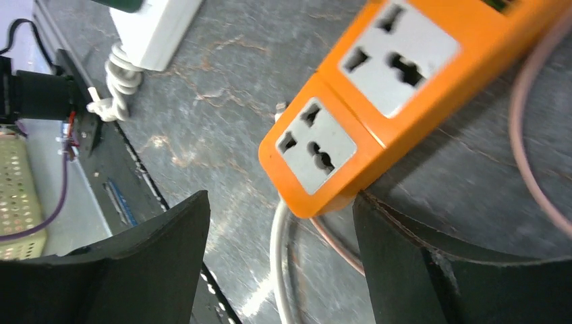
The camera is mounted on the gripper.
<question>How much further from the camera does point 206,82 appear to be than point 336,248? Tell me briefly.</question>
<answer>Close to 70 mm.</answer>
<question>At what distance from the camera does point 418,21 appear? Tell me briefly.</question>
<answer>About 102 mm from the camera.</answer>
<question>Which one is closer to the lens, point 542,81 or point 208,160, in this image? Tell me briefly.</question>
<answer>Point 542,81 is closer.</answer>
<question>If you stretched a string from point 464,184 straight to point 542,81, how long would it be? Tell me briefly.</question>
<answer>About 47 mm, straight-line.</answer>
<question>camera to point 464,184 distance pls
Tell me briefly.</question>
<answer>124 mm, roughly.</answer>
